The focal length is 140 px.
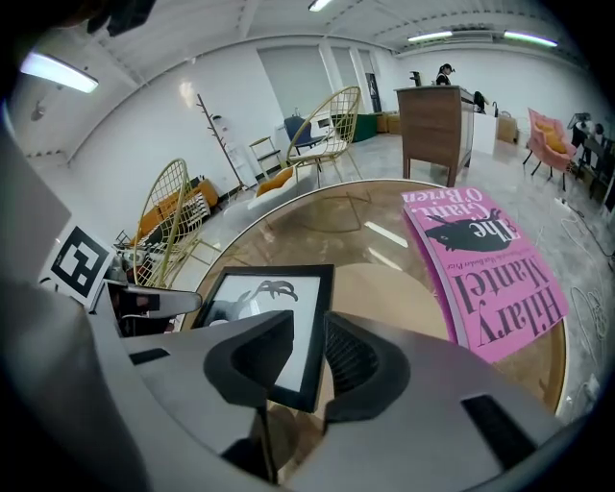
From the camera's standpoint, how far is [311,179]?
0.98 meters

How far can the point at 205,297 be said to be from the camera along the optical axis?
229mm

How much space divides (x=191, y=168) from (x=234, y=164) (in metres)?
0.80

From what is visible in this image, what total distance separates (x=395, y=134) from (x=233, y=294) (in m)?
3.96

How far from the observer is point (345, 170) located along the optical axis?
1.57m

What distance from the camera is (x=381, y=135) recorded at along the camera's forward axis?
260.9cm

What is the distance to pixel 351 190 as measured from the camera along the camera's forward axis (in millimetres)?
339

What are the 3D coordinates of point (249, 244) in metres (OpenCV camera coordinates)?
(-0.140, 0.001, 0.318)

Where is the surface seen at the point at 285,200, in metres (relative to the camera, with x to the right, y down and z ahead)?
(-0.155, -0.277, 0.891)

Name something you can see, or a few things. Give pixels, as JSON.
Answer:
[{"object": "round glass-topped table", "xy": [394, 287]}, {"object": "pink book", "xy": [490, 258]}, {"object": "wooden cabinet", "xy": [433, 119]}]

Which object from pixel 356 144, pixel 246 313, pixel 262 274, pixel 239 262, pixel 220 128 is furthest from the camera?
pixel 356 144

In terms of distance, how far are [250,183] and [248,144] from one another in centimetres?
72.3

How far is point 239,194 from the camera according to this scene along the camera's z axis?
229.6cm

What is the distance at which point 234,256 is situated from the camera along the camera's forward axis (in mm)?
299

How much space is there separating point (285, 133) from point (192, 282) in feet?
8.55

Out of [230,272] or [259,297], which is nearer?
[259,297]

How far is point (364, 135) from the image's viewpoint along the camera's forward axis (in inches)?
100.36

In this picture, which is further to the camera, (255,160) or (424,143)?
(255,160)
